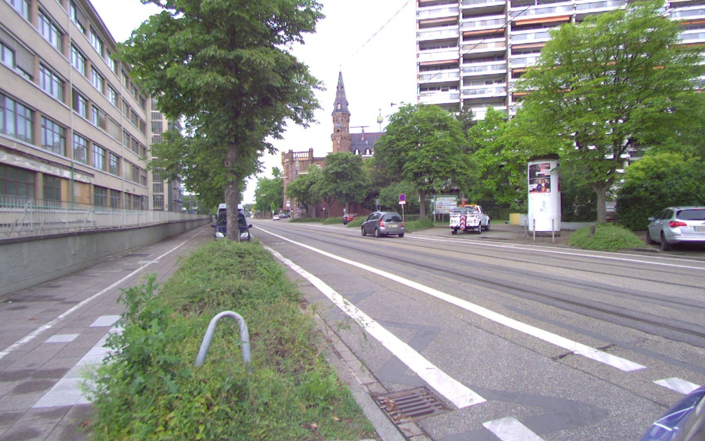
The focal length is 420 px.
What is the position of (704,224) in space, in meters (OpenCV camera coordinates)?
(11.25, 0.11, 13.85)

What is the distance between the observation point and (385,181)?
6218cm

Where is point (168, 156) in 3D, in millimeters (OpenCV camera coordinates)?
(-11305, -3759, 25003)

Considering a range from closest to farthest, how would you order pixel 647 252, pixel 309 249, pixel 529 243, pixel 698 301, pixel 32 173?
pixel 698 301, pixel 647 252, pixel 309 249, pixel 529 243, pixel 32 173

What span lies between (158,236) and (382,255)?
14459mm

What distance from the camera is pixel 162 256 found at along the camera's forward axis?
14234 mm

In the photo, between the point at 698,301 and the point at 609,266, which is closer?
the point at 698,301

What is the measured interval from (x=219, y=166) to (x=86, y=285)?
5285mm

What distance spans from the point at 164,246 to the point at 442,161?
2273cm

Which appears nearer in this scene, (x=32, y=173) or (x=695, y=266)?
(x=695, y=266)

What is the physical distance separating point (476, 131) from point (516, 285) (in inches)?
1572

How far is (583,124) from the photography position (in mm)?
20042

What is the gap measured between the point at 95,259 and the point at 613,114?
20.7 meters

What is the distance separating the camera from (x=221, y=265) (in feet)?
23.9

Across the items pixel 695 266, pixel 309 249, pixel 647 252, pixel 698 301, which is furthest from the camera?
pixel 309 249

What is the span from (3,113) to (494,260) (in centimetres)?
2890

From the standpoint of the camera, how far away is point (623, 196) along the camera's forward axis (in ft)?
76.0

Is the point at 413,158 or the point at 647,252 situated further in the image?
the point at 413,158

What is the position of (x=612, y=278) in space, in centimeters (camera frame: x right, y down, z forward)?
(510, 110, 843)

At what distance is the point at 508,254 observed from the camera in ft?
44.5

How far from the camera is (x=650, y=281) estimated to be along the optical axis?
8.09m

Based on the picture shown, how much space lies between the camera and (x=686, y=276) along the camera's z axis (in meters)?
8.78

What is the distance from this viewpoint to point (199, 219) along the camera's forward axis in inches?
2328
